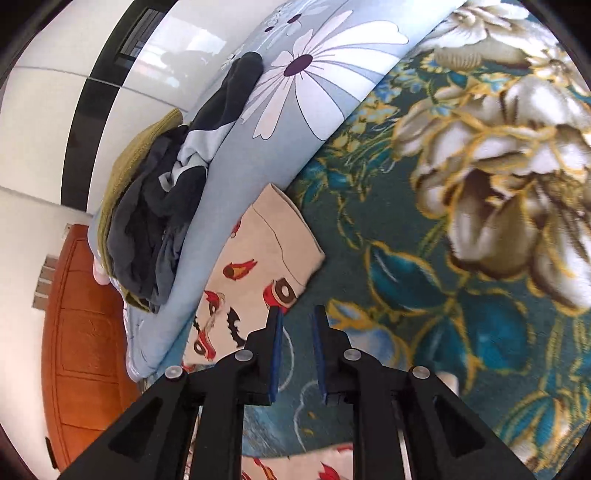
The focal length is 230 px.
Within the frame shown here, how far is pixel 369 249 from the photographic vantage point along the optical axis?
0.155 metres

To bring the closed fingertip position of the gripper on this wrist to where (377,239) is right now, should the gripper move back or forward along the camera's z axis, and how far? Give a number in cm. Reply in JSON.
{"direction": "forward", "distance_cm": 2.2}

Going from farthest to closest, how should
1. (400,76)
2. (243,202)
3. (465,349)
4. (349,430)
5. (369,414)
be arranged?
(243,202) > (400,76) > (349,430) > (465,349) > (369,414)

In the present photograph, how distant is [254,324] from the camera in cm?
22.0

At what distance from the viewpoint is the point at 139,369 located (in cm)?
58.1

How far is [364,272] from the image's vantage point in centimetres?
15.5

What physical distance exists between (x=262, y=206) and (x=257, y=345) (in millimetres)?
166

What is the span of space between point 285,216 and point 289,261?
43 mm

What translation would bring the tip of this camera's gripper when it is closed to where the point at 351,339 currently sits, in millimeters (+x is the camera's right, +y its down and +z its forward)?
(39, 25, 21)

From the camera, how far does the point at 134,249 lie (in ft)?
0.950

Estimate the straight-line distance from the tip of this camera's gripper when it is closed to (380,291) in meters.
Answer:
0.059

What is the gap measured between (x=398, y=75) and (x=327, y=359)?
9.64 inches

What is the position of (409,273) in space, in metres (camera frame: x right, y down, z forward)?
(0.072, 0.013, 0.129)

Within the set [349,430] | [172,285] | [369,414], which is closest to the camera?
[369,414]

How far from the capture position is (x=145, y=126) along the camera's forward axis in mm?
1080

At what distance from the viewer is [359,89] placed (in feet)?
0.540

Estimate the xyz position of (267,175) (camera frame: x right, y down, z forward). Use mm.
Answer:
(-27, -79, 219)

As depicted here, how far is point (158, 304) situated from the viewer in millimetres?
365

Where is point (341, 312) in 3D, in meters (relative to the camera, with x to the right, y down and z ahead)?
(0.035, 0.044, 0.163)

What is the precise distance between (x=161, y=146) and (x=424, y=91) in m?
0.359

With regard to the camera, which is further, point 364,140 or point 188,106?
point 188,106

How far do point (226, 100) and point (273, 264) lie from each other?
270 millimetres

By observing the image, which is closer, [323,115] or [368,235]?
[368,235]

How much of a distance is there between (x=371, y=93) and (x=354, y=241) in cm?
15.5

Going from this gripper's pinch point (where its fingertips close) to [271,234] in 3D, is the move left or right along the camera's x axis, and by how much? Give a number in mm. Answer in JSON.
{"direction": "left", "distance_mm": 24}

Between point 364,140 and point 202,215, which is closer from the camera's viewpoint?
point 364,140

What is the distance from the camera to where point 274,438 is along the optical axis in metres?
0.176
